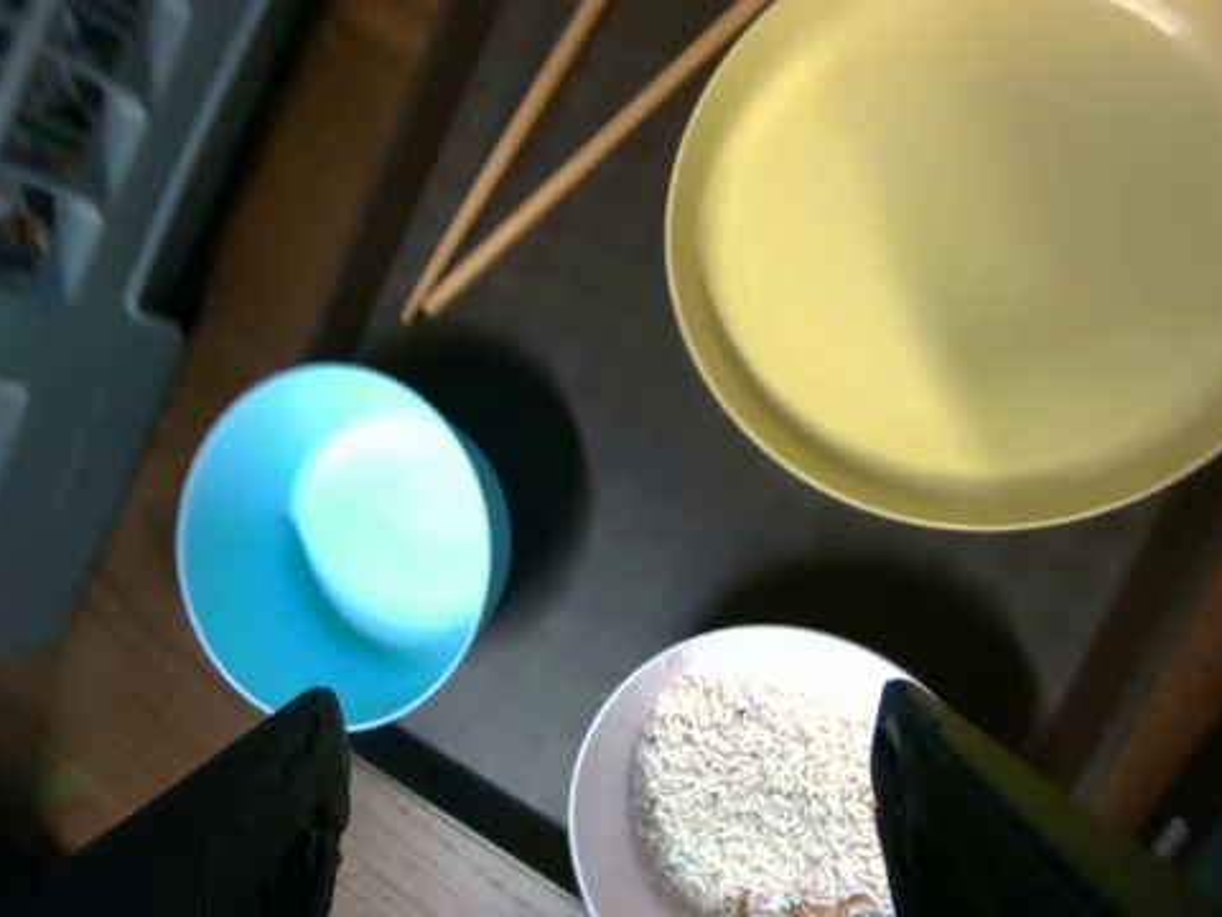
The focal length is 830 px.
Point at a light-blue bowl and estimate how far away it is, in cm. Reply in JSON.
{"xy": [342, 520], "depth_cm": 32.0}
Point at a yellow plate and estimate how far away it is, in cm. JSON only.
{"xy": [1017, 192], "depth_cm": 26.0}
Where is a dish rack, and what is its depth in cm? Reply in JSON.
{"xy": [8, 131], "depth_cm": 25.8}
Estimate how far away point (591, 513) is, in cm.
29.7
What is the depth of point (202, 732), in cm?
34.4
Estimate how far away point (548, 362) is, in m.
0.30
